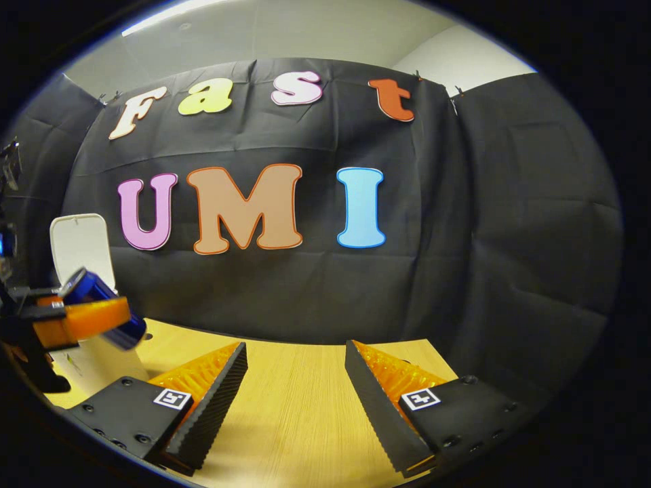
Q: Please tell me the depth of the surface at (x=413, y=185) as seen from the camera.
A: ~0.710 metres
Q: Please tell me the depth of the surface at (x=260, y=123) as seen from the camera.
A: ~0.653 metres
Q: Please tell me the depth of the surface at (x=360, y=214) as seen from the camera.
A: ~0.701 metres
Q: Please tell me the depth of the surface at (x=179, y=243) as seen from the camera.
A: ~0.645 metres
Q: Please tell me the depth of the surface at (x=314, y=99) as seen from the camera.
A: ~0.668 metres
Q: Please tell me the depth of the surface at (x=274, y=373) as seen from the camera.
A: ~0.481 metres
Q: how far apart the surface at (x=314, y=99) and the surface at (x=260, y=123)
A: ~0.228 metres
